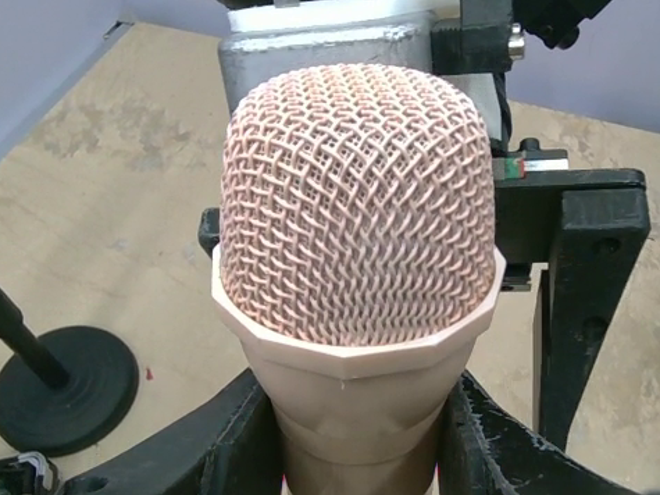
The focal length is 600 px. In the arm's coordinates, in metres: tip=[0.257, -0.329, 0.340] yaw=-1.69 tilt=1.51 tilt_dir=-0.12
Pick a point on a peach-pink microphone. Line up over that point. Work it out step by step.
Peach-pink microphone: at (357, 263)
Spot straight below the gripper: (362, 367)
Error right in the picture ~ 0.002 m
Error up in the picture ~ -0.021 m (measured in the arm's xy plane; from this camera angle, the point appears above the landing spot)
Picture right, in the arm's axes = (cos(yaw), sin(yaw)) = (cos(-1.69), sin(-1.69)) = (-0.119, -0.993)
Picture up, in the arm's axes = (-sin(yaw), cos(yaw)) = (0.993, -0.119)
Move = error right * picture right + error up * picture up = 0.002 * (-0.119, -0.993) + (-0.021) * (0.993, -0.119) = (-0.021, 0.001) m
Target = tip + move = (0.257, -0.329) + (-0.021, 0.001) = (0.236, -0.328) m
Length of the move = sqrt((-0.021)**2 + 0.001**2) = 0.021 m
Lined up before the move (within 0.02 m)? 0.021 >= 0.02, so no
